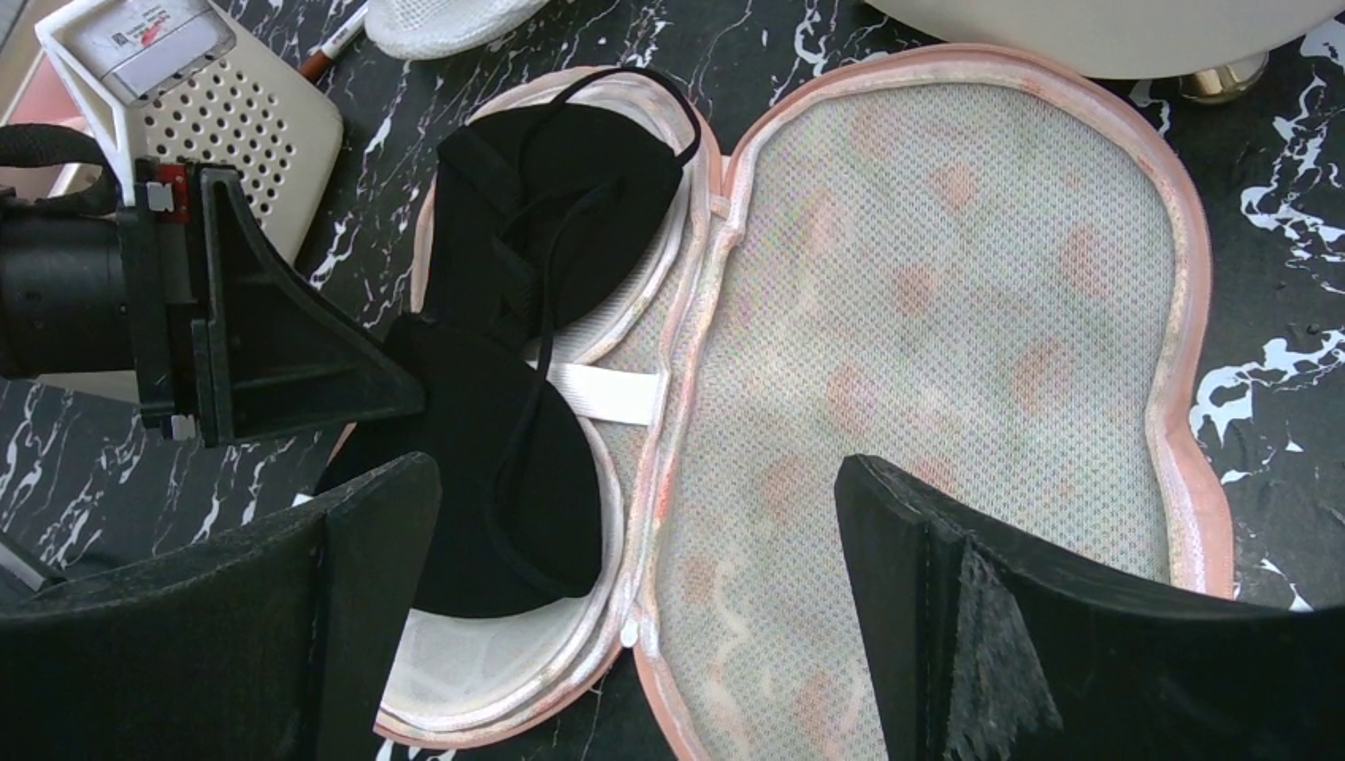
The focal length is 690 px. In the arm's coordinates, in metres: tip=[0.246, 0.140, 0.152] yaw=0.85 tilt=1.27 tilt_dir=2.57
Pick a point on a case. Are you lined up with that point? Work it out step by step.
Case: at (917, 292)
Going straight down, the gripper lands at: (797, 544)
Error right in the picture ≈ 0.057 m
Error up in the picture ≈ 0.096 m
Picture right, in the arm's axes = (cos(yaw), sin(yaw)) = (cos(0.85), sin(0.85)) = (0.660, 0.751)
Picture up, in the arm's axes = (-sin(yaw), cos(yaw)) = (-0.751, 0.660)
Move = error right × picture right + error up × picture up = 0.057 × (0.660, 0.751) + 0.096 × (-0.751, 0.660) = (-0.034, 0.106) m
Goal = tip + move = (0.246, 0.140) + (-0.034, 0.106) = (0.212, 0.246) m
Length of the move = √((-0.034)² + 0.106²) = 0.111 m
Lined up (within 0.02 m)? 0.111 ≥ 0.02, so no
